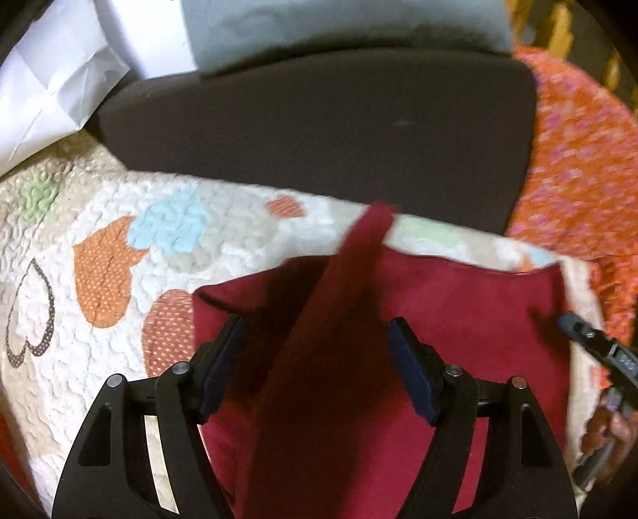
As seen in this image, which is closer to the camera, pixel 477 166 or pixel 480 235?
pixel 477 166

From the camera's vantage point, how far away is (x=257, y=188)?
0.259 meters

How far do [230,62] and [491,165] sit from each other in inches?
12.41

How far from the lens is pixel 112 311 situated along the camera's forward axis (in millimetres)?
148

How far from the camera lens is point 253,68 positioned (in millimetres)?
184

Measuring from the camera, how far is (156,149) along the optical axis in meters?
0.234

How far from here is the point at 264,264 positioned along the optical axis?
0.663 feet

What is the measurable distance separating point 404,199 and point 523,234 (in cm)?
26.6

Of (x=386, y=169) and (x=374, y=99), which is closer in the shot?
(x=374, y=99)

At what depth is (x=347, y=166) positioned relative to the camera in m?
0.251

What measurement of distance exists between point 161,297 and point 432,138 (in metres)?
0.299

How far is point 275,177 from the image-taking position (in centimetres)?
26.3

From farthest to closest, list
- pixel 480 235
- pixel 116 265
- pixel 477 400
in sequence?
pixel 480 235 → pixel 116 265 → pixel 477 400

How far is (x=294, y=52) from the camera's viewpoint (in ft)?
0.565

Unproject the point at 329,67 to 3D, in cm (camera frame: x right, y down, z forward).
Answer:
(1.3, -18.4, 18.0)

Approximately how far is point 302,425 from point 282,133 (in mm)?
253

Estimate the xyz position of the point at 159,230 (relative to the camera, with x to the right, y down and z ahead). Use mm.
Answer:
(-146, -29, 195)

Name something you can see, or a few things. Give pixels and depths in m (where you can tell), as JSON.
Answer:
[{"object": "dark cushion", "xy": [319, 119], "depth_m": 0.218}, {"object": "heart-patterned quilt", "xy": [100, 224]}, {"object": "grey pillow", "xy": [338, 28]}, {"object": "dark red garment", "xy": [458, 318]}]
